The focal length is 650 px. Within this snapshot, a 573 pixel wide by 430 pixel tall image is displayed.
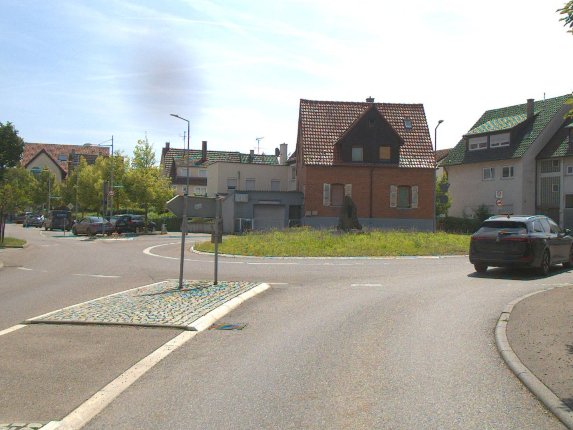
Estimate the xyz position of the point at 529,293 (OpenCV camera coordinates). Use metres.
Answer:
(4.16, 1.29, 11.10)

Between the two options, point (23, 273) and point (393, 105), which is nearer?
point (23, 273)

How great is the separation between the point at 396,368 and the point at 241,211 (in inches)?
1642

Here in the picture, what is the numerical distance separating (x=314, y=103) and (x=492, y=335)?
141 feet

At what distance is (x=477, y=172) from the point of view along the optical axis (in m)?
58.0

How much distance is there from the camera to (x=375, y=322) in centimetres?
893

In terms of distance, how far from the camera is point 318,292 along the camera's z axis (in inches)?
493

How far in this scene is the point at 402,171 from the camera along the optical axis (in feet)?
152

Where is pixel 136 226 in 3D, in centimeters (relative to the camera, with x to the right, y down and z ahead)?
(-1215, 91, 5225)

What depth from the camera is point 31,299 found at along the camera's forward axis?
11554 millimetres

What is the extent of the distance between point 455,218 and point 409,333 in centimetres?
5158

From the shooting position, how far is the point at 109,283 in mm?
14300

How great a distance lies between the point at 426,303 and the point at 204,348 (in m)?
4.95

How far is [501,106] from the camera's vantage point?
2456 inches

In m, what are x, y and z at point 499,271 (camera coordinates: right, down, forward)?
(5.54, 1.40, 16.82)

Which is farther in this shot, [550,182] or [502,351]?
[550,182]

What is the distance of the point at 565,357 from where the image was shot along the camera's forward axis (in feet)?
21.6

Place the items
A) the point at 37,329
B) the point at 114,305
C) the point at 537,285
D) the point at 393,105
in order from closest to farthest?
the point at 37,329, the point at 114,305, the point at 537,285, the point at 393,105

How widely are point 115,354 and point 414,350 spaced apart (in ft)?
10.7

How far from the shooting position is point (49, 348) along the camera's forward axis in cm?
704

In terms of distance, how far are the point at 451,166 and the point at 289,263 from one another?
145ft

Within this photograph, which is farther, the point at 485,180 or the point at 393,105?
the point at 485,180

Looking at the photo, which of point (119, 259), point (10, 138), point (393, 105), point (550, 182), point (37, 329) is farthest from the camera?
point (550, 182)
